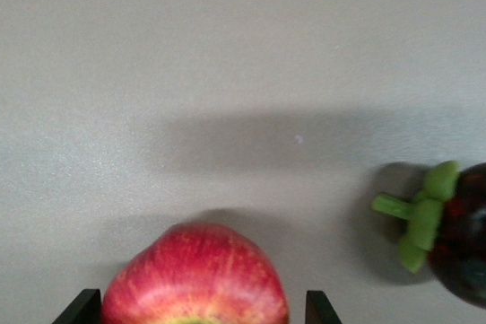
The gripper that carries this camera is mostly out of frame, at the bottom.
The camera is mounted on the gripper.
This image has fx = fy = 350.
distance, fingertips to the apple at (x=195, y=310): 0.050m.
